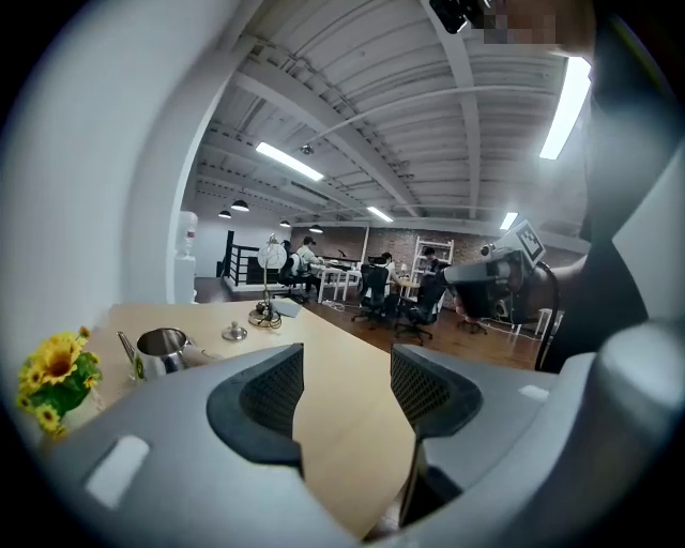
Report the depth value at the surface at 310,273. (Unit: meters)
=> 3.291
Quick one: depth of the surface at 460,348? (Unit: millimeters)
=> 2119
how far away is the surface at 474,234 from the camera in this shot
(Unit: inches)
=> 154.0
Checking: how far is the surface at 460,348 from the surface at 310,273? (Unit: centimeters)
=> 305.1
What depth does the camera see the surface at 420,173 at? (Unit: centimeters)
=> 275.9
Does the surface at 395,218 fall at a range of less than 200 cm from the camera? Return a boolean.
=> false
